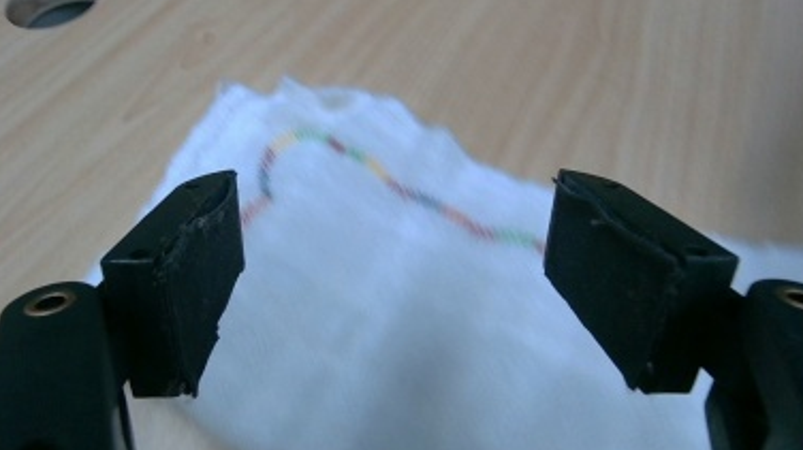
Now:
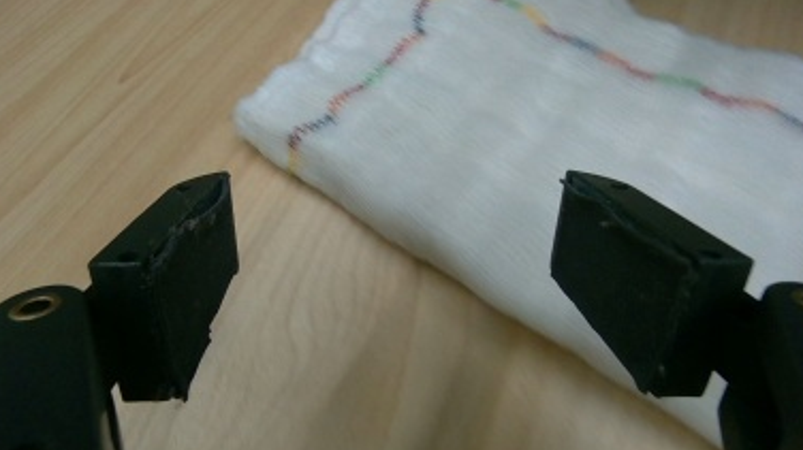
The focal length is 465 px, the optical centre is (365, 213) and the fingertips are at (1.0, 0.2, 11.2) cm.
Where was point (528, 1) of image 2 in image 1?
[371, 151]
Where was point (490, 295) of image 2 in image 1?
out of view
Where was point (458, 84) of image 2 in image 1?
[310, 265]
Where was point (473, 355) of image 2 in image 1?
out of view
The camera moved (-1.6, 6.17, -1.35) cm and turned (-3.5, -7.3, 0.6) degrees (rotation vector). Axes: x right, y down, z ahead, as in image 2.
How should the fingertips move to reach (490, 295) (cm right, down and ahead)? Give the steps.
In image 1: out of view, so can't triangulate
Depth ≈ 14.1 cm
Right of the camera = (x − centre x) × depth ÷ focal length = (490 − 365) × 14.1 ÷ 465 = 3.8 cm
Down from the camera = (y − centre y) × depth ÷ focal length = (295 − 213) × 14.1 ÷ 465 = 2.5 cm
Offset = (right, down, depth) − fingertips = (3.8, 2.5, 14.1) − (1.0, 0.2, 11.2) = (2.8, 2.3, 2.9) cm
Is that point where the fingertips would close? no
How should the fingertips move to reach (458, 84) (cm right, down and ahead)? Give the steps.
In image 1: (310, 265)
Lens distortion: small
Without the rotation = (310, 265) rotated by (3.5, 7.3, -0.6) degrees = (370, 236)
Shift in y = 236 − 84 = 152 px
Pixels from centre = 236 − 213 = 23 px
Depth = (focal length × move down − pixels from centre × move ahead) ÷ shift = (465 × 6.17 − 23 × (-1.35)) ÷ 152 = (2869.05 − (-31.05)) ÷ 152 = 2900.1 ÷ 152 = 19.1 cm
Right of the camera = (x − centre x) × depth ÷ focal length = (458 − 365) × 19.1 ÷ 465 = 3.8 cm
Down from the camera = (y − centre y) × depth ÷ focal length = (84 − 213) × 19.1 ÷ 465 = -5.3 cm
Offset = (right, down, depth) − fingertips = (3.8, -5.3, 19.1) − (1.0, 0.2, 11.2) = (2.8, -5.5, 7.9) cm
Is that point where the fingertips would close? no
